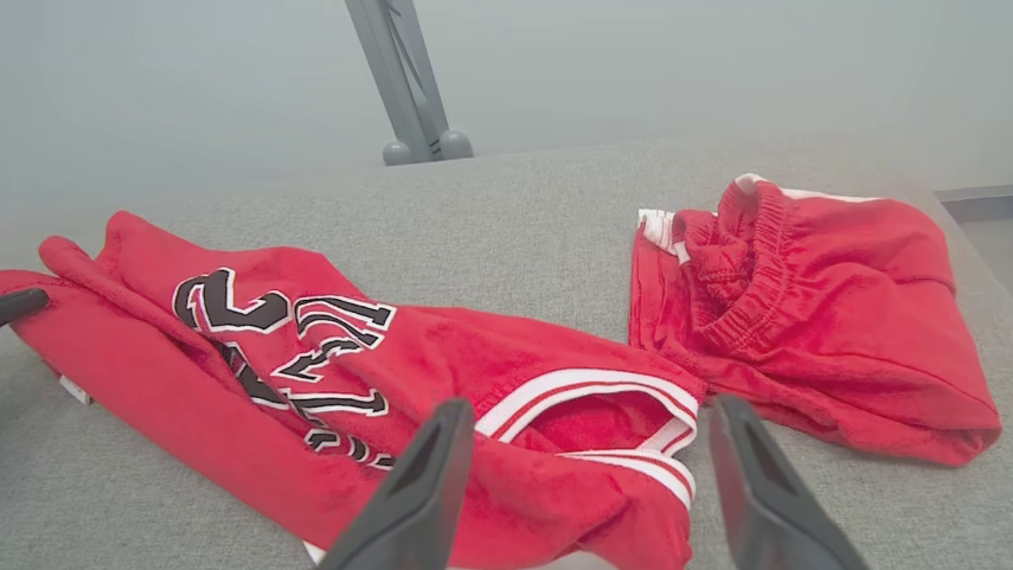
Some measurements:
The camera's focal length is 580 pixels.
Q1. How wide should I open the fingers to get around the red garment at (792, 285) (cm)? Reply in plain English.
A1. The span of the red garment at (792, 285) from edge to edge is 16.4 cm.

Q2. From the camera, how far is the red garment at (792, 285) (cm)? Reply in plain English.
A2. The red garment at (792, 285) lies at roughly 27.8 cm from the camera.

